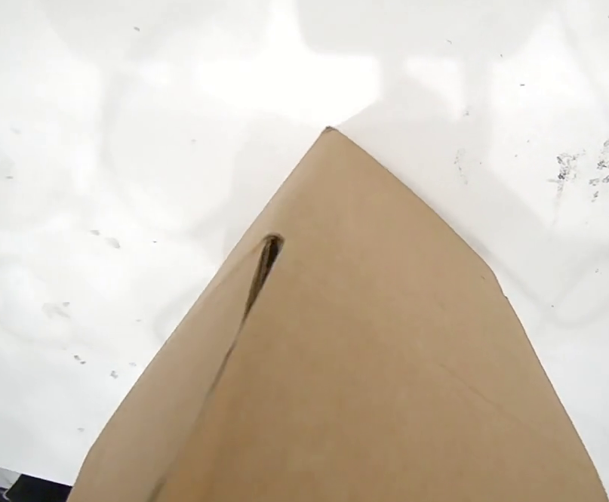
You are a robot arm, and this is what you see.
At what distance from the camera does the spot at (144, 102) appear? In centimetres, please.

About 13.5 cm

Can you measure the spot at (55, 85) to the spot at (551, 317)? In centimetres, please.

About 21.8 cm

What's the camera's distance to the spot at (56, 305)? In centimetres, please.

About 20.4 cm

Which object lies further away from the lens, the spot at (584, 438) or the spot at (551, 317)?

The spot at (584, 438)

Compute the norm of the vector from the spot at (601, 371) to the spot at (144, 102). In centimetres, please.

About 22.7 cm

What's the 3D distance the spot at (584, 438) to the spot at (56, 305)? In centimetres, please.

About 28.7 cm

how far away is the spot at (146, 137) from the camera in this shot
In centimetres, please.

About 14.3 cm

